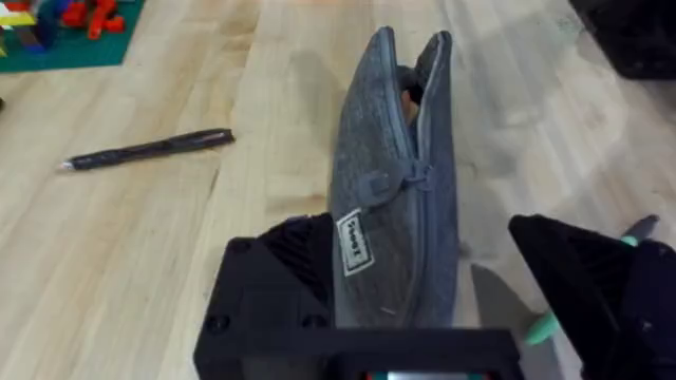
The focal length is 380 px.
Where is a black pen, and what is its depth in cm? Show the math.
Pixel: (149, 150)
Endpoints: (62, 165), (231, 135)
Size in pixels = √((231 - 62)² + (165 - 135)²) = 172 px
Physical size ≈ 13.5 cm
Distance = focal length · physical size / size in pixels = 380 · 13.5 / 172 = 29.8 cm
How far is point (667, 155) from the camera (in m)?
0.32
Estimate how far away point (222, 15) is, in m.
0.46
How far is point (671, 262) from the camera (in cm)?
15.8
